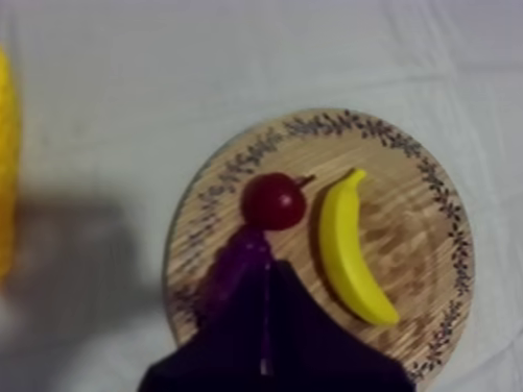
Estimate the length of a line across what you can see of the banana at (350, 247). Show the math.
Physical span ≈ 13.5 cm
Edges: (336, 183), (367, 321)
Apparent span = √((367 − 336)² + (321 − 183)²) = 141 px
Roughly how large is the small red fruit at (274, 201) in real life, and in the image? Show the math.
Physical span ≈ 5.6 cm
Edges: (242, 201), (306, 201)
Apparent span = 306 − 242 = 64 px
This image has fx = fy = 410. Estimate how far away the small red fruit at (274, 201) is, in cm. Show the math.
Depth = focal length × physical span / apparent span = 410 × 5.6 / 64 = 35.9 cm
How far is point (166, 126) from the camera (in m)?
0.38
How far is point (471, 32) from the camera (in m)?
0.50
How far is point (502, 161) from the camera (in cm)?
45.7
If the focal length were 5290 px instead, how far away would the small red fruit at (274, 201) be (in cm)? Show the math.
Depth = focal length × physical span / apparent span = 5290 × 5.6 / 64 = 462.9 cm
